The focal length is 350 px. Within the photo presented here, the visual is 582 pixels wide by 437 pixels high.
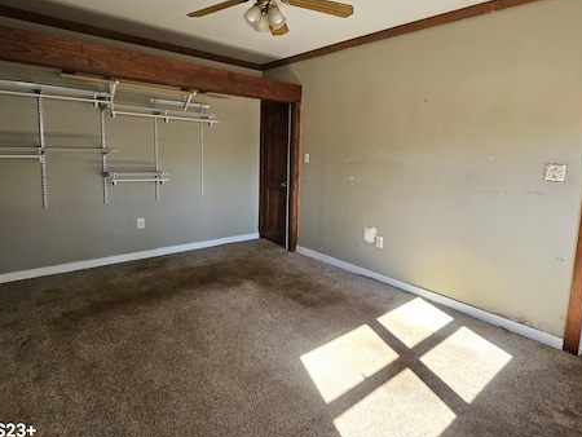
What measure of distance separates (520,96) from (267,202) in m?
3.63

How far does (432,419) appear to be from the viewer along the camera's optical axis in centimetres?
190

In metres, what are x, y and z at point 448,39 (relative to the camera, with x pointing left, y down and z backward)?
(-1.39, -1.58, -2.86)

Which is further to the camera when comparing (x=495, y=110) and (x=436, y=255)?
(x=436, y=255)

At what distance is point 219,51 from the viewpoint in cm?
432

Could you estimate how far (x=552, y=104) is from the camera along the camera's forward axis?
235cm

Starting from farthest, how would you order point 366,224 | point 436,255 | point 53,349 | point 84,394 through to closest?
point 366,224, point 436,255, point 53,349, point 84,394

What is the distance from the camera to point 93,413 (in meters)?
1.97

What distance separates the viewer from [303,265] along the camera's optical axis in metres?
4.29

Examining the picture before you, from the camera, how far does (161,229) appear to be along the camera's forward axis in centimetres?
459

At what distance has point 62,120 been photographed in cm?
369

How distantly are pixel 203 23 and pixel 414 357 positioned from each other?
11.5ft

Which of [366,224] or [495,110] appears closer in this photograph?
[495,110]

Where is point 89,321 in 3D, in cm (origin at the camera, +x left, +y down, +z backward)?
(159, 81, -293)

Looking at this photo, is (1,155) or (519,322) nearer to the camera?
(519,322)

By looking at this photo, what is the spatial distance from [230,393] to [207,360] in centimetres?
38

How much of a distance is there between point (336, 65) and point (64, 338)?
3.63m

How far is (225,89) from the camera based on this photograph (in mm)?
3600

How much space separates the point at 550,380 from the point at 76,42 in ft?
13.8

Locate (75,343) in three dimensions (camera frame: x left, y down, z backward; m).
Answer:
(1.51, 0.87, -2.61)

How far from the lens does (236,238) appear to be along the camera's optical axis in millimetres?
5301

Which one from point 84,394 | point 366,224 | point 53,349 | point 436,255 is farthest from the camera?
point 366,224

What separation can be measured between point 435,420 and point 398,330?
0.93 meters
